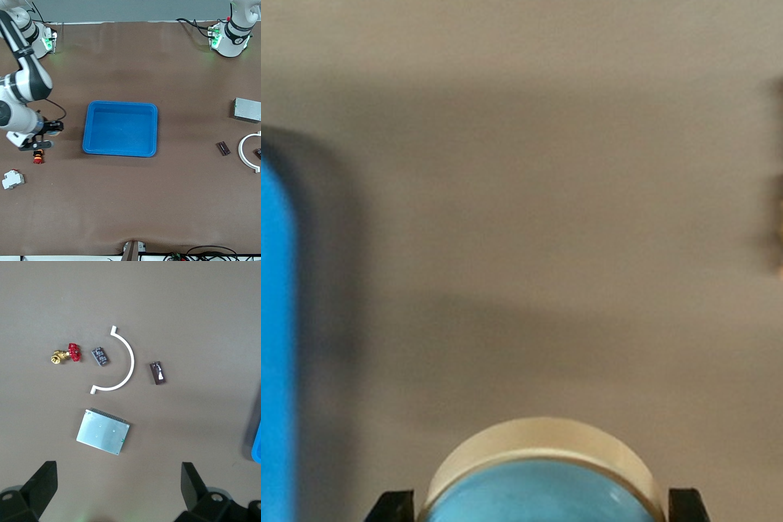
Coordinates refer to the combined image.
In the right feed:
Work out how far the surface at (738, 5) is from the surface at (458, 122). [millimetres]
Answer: 113 mm
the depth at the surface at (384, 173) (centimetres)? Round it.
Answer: 26 cm
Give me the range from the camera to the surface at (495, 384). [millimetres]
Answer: 283 mm
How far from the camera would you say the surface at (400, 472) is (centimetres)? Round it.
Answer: 31 cm
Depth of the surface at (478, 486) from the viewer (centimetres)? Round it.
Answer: 13 cm
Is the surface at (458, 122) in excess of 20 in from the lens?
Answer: no
